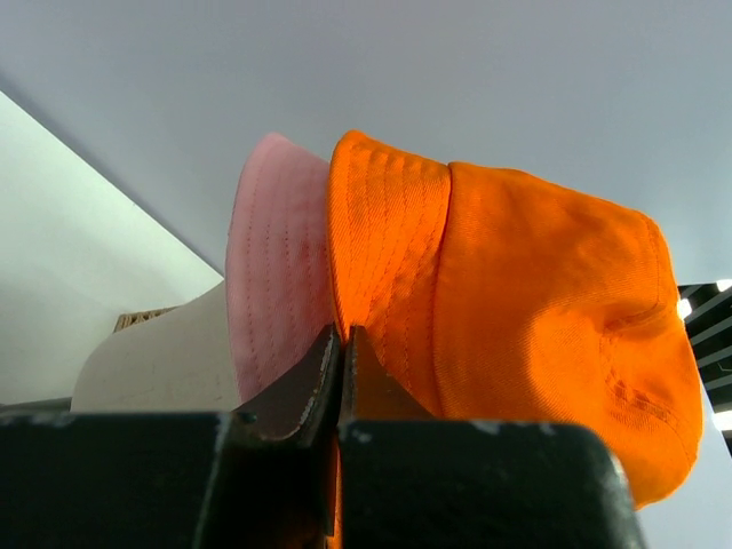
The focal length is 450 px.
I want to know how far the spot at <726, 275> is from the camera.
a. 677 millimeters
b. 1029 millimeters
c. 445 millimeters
b
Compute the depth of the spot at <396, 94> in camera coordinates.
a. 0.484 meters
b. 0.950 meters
a
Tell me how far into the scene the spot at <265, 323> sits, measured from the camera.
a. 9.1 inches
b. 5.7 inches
b
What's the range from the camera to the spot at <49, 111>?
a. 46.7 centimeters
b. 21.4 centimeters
a
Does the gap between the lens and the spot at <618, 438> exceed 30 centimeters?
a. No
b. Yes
a
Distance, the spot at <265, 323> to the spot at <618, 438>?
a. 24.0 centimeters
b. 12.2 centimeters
b
